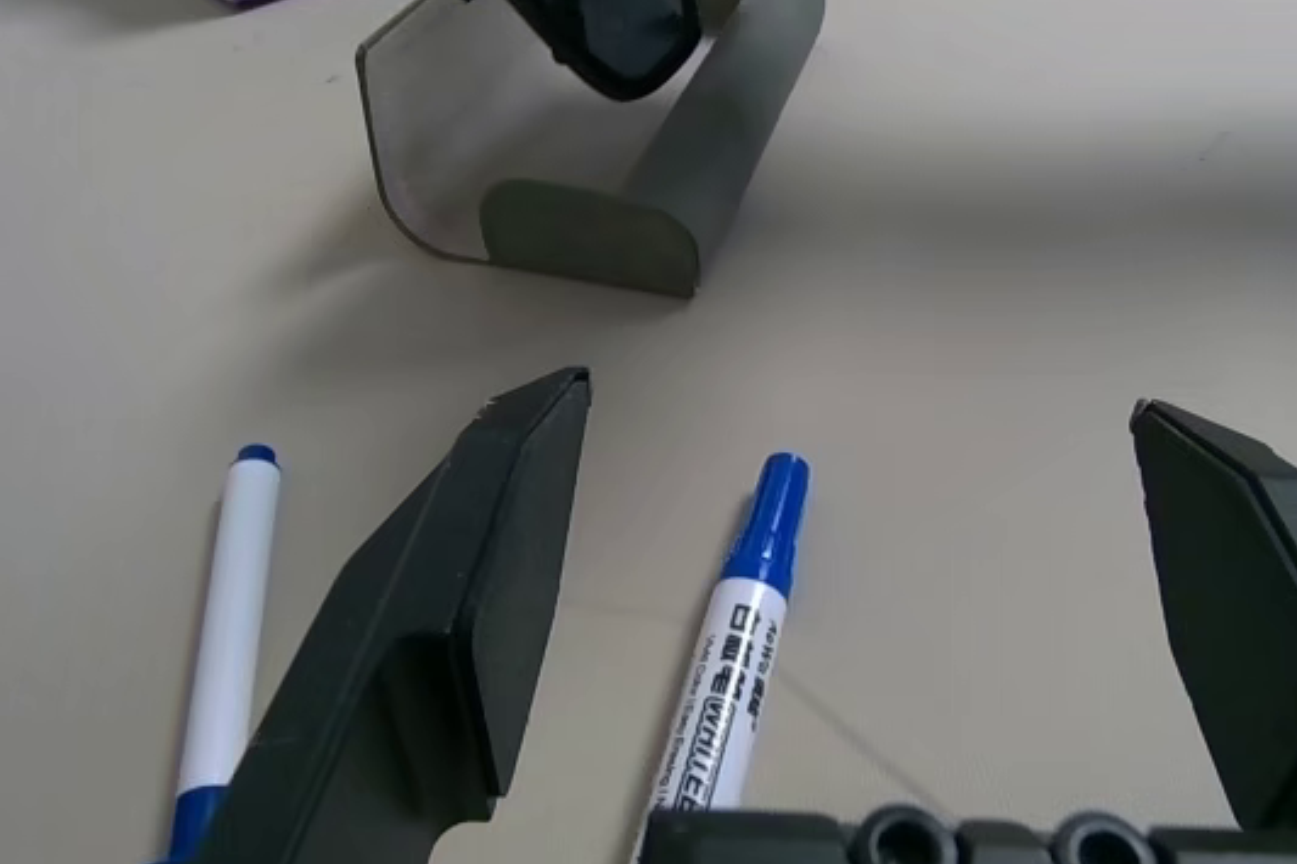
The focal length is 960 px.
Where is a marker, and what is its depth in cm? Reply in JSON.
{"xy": [699, 777], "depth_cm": 15.3}
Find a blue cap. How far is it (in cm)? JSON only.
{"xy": [765, 546], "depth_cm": 18.5}
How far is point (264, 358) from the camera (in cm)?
23.1
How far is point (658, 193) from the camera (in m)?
0.24
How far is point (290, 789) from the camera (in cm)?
6.6
